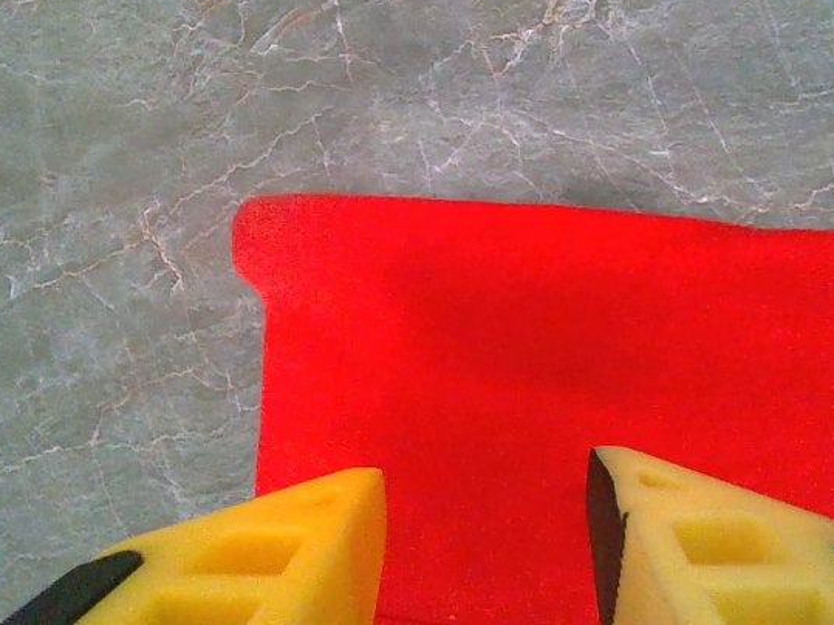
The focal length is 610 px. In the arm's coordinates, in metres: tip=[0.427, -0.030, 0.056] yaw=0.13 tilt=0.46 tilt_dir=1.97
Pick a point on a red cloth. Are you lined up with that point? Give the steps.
Red cloth: at (458, 345)
Where the gripper would land: (510, 413)
Gap right in the picture ≈ -0.011 m
Gap up in the picture ≈ 0.015 m
Picture right, in the arm's axes = (cos(yaw), sin(yaw)) = (cos(0.13), sin(0.13)) = (0.992, 0.130)
Picture up, in the arm's axes = (-sin(yaw), cos(yaw)) = (-0.130, 0.992)
Move = gap right × picture right + gap up × picture up = -0.011 × (0.992, 0.130) + 0.015 × (-0.130, 0.992) = (-0.013, 0.013) m
Goal = tip + move = (0.427, -0.030) + (-0.013, 0.013) = (0.414, -0.017) m
Distance to move = √((-0.013)² + 0.013²) = 0.018 m
Lined up (within 0.02 m)? 0.018 < 0.02, so yes
